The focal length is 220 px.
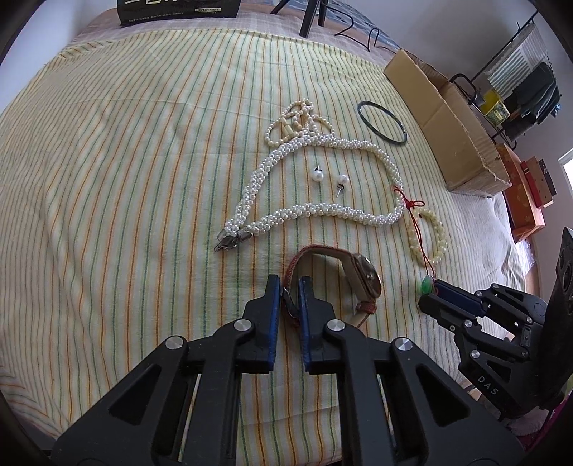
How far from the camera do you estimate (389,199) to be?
17.7 centimetres

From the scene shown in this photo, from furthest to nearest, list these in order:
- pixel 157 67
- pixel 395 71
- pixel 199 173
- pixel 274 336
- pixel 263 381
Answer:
pixel 395 71 > pixel 157 67 > pixel 199 173 > pixel 263 381 > pixel 274 336

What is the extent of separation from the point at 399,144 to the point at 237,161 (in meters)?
0.180

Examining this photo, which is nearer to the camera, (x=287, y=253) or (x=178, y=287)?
(x=178, y=287)

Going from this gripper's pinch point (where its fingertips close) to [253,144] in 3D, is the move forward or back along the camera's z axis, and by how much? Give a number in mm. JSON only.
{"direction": "forward", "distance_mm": 24}

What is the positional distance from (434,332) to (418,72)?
329 millimetres

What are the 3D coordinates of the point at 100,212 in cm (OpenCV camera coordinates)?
(-12.0, -0.9, 10.3)

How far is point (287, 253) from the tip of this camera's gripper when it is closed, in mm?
19

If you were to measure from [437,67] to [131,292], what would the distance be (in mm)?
2435

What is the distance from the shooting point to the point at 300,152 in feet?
0.539

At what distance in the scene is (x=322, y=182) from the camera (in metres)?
0.160

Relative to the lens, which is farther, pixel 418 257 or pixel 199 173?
pixel 418 257

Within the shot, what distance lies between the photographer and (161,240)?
0.114 m

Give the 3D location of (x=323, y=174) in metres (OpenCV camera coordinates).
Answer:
(0.028, -0.039, 0.163)

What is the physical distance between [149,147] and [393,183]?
206mm

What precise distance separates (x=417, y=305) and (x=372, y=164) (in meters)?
0.131

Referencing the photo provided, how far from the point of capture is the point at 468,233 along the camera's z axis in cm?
20.9

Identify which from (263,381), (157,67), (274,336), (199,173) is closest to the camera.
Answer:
(274,336)

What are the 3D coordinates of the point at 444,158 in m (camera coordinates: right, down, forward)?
(0.201, -0.086, 0.221)

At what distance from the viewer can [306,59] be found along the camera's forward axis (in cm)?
22.7

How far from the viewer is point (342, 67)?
0.249 metres

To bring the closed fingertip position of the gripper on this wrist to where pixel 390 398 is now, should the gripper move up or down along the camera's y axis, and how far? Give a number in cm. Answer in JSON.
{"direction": "down", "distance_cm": 2.4}

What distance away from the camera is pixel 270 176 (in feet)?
0.490

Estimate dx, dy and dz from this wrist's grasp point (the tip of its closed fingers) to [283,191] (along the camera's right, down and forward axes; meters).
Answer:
(-0.002, -0.058, 0.018)

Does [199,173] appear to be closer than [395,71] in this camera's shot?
Yes

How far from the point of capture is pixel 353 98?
22.0 cm

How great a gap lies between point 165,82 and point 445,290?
310 millimetres
